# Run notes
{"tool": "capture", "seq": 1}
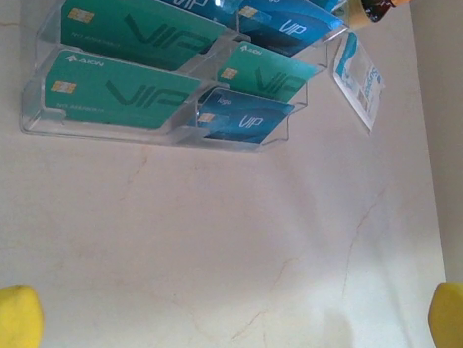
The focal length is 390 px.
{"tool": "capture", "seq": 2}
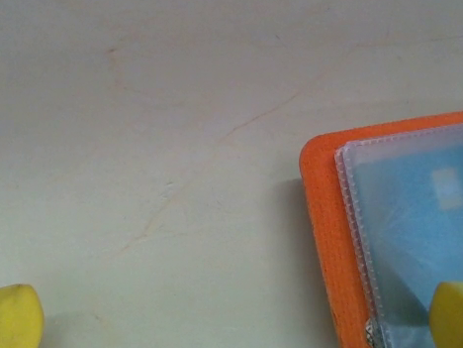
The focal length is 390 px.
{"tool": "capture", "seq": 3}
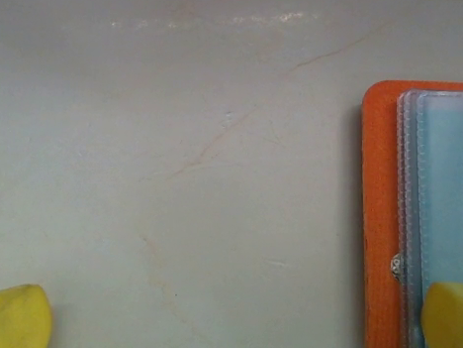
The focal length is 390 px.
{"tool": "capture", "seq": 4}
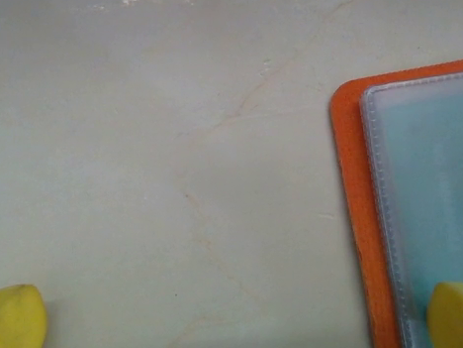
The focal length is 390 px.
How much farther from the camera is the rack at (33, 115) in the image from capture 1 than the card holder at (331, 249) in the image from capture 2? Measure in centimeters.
10.4
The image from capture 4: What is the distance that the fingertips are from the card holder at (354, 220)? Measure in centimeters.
3.8
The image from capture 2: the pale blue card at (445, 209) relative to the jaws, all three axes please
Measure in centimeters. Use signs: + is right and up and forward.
[5.5, 1.6, 1.6]
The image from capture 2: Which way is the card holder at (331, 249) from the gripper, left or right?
right
